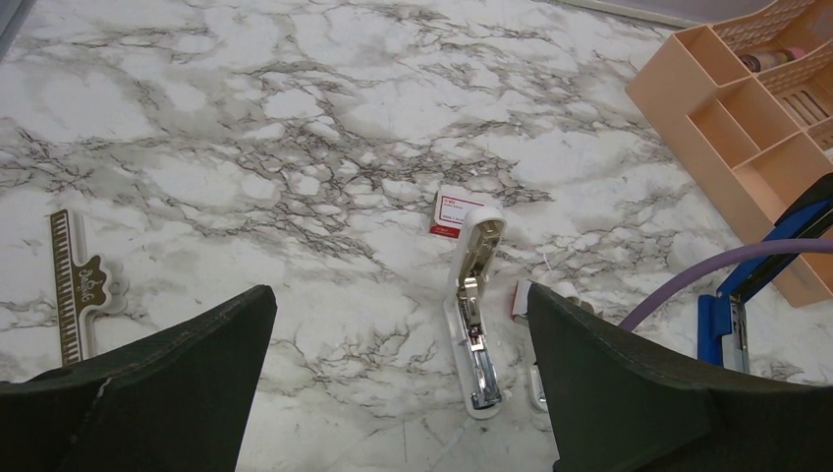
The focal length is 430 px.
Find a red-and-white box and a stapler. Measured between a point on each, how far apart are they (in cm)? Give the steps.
Red-and-white box: at (452, 206), depth ≈ 41.0 cm
Stapler: at (484, 223), depth ≈ 30.2 cm
Difference in the image plane ≈ 2.6 cm
Depth difference = 41.0 - 30.2 = 10.8 cm
Distance = √(difference in the image plane² + depth difference²) = √(2.6² + 10.8²) = 11.1 cm
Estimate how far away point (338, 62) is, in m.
0.476
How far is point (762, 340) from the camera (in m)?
0.439
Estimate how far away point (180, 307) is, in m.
0.339
